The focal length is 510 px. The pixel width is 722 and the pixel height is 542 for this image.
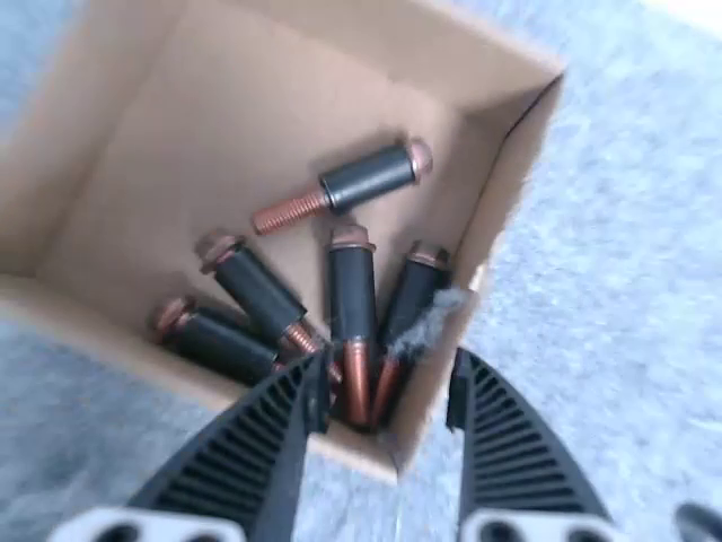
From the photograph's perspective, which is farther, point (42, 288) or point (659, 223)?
point (659, 223)

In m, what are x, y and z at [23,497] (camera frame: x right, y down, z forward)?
(-0.132, 0.085, 0.190)

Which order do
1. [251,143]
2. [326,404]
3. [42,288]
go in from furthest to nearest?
[251,143] > [42,288] > [326,404]

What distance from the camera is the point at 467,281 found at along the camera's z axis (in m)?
0.173

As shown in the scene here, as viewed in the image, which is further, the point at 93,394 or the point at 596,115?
the point at 596,115

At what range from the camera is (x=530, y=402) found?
21.3cm

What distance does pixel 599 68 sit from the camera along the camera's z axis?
0.236m

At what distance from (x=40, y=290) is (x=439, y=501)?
0.556ft

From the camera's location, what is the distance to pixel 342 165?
0.662 feet

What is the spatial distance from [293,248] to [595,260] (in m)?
0.131

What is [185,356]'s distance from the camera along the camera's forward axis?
0.189 metres

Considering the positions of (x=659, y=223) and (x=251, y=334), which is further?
(x=659, y=223)

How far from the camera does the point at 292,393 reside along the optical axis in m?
0.108

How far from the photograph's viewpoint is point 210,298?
204 millimetres

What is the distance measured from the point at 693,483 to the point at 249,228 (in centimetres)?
21.5

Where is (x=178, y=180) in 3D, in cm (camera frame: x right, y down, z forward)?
(-8.0, -3.8, 20.9)

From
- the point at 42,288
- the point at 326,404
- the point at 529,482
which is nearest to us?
the point at 529,482

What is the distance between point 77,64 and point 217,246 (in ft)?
0.244

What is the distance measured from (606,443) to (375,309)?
11.3 centimetres

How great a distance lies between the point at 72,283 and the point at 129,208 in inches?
1.42

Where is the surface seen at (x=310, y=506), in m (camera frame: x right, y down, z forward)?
(-0.025, 0.092, 0.199)

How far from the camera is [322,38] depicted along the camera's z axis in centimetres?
21.5

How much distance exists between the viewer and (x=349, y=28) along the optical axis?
0.200m
